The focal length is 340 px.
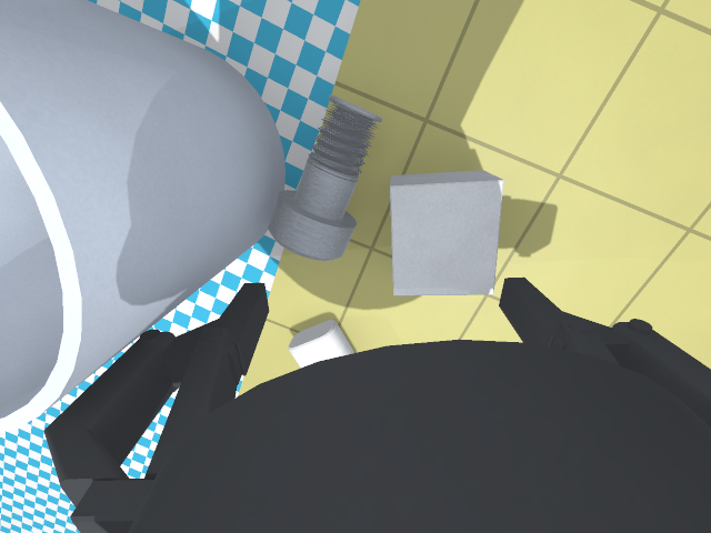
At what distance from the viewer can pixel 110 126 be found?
0.187ft

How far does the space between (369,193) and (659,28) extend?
10.7cm

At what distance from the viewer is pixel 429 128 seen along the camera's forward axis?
0.13m

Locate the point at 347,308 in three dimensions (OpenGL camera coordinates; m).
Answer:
(-0.004, -0.020, -0.160)

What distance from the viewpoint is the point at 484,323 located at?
0.509 ft

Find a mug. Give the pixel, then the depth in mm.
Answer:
(114, 188), 56 mm

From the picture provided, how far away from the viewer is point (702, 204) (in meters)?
0.13

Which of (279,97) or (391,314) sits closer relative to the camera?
(279,97)

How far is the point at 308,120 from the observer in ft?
0.43

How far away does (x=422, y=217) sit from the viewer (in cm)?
11.2

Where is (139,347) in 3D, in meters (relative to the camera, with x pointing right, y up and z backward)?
(-0.052, -0.019, -0.081)

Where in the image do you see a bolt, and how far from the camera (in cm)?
[326, 187], 11.5 cm

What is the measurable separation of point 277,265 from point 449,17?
0.12 meters

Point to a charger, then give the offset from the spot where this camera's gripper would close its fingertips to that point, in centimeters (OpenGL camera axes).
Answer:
(319,343), offset (-2.6, -2.5, -3.7)

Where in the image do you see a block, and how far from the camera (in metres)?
[444,232], 0.113 metres

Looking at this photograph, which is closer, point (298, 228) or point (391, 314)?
point (298, 228)

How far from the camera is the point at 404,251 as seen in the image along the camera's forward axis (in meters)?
0.12

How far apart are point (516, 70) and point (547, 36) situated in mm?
13

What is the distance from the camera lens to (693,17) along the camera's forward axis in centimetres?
10.7

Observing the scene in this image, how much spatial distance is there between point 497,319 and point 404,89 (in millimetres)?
104

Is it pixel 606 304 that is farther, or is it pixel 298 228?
pixel 606 304
